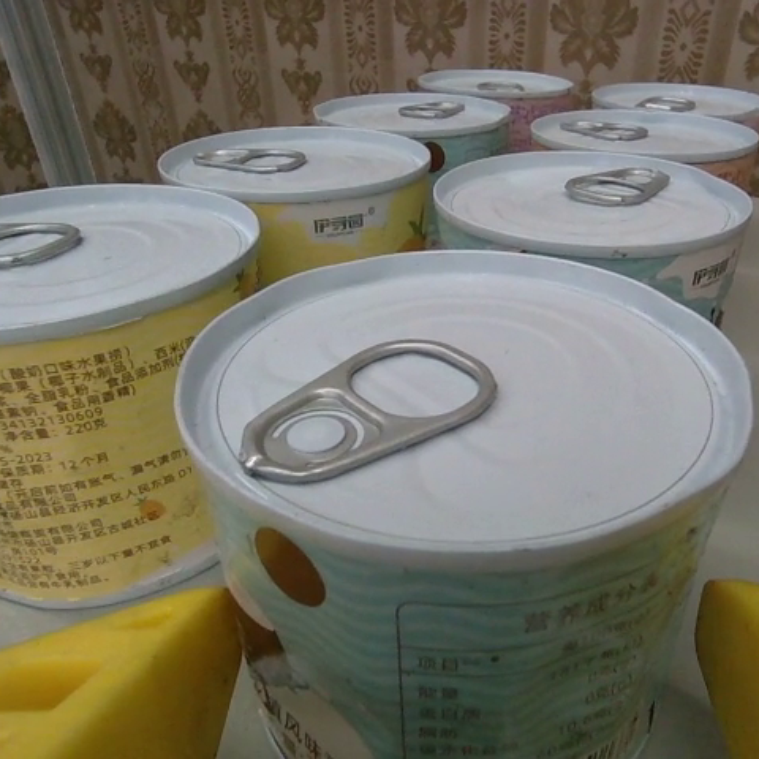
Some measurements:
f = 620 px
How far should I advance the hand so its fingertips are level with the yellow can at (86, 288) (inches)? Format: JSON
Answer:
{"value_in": 1.2}
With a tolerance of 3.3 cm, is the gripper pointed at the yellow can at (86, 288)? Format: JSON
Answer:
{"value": false}
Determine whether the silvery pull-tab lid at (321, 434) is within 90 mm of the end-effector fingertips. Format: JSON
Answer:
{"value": true}
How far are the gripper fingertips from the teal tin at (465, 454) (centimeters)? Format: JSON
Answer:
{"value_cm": 3.8}
